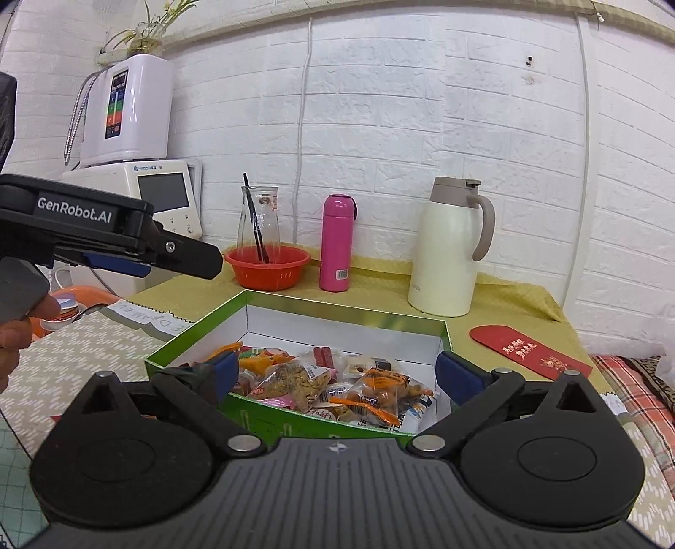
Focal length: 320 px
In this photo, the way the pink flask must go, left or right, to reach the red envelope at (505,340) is right.
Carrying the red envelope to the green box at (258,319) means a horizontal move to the left in the frame.
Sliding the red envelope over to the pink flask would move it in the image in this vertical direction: up.
